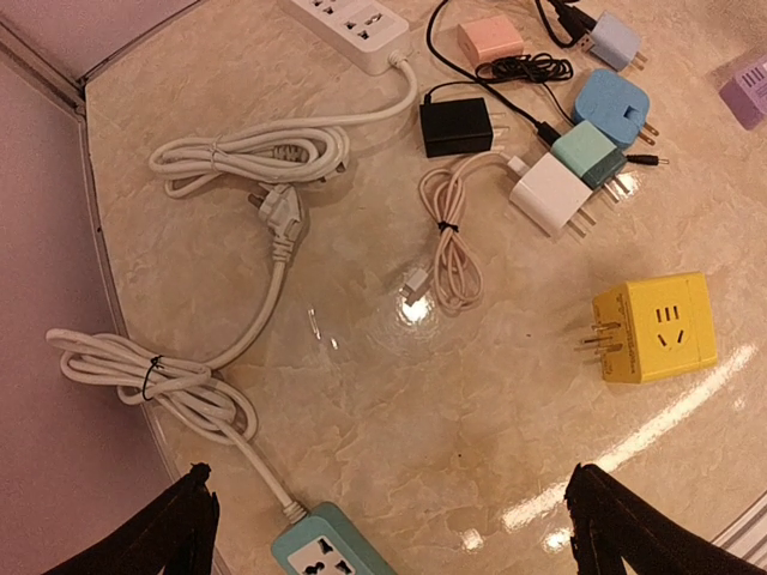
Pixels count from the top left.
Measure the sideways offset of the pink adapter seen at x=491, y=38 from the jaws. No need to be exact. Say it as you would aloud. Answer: Right by nine centimetres.
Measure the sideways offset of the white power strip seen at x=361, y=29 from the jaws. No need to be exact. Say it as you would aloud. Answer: Left by two centimetres.
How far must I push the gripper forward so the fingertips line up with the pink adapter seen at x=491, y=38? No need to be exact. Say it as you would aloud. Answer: Twenty-nine centimetres.
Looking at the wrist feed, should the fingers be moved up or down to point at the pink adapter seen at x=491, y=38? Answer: Up.
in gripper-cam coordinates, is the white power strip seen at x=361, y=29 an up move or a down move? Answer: Up.
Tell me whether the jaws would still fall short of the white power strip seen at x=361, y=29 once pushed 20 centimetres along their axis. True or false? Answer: True.
